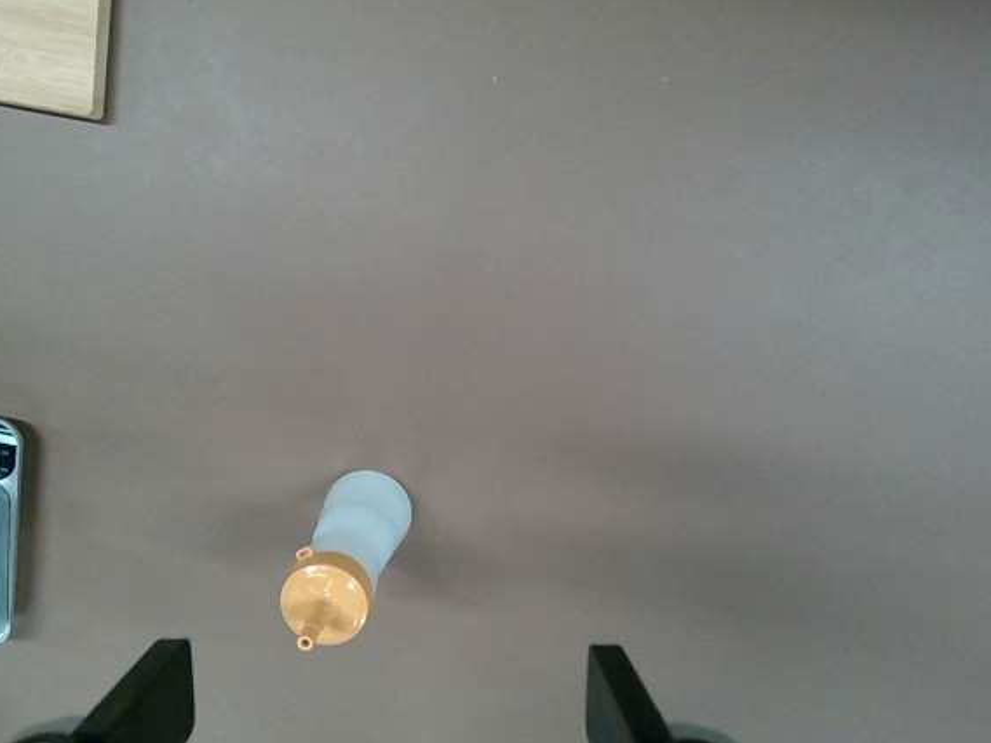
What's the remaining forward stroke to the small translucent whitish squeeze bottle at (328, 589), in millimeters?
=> 209
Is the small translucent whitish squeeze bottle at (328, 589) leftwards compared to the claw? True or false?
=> true
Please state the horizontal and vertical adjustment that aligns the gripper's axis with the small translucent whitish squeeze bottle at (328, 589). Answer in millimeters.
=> 50 to the left; 63 down
